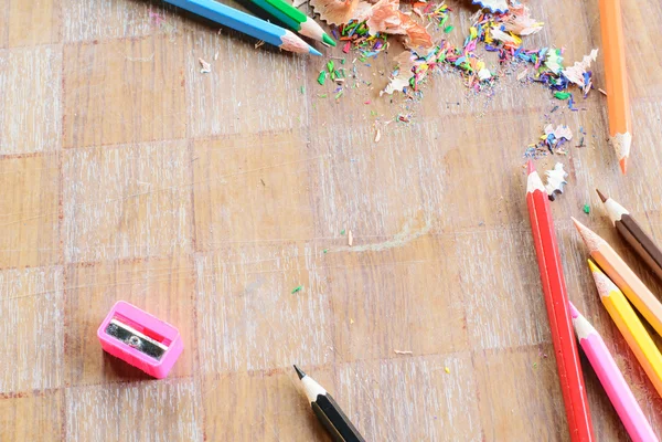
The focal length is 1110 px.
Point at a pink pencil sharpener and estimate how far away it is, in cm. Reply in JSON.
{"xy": [140, 339], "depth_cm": 35.6}
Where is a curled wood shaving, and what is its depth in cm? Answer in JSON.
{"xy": [401, 74], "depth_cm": 38.6}
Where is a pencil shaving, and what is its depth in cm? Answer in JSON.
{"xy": [582, 71], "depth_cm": 38.7}
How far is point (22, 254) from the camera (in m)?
0.373
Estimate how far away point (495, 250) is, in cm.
37.2
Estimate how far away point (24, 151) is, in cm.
38.1
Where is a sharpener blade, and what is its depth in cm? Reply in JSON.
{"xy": [136, 339], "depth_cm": 35.6}
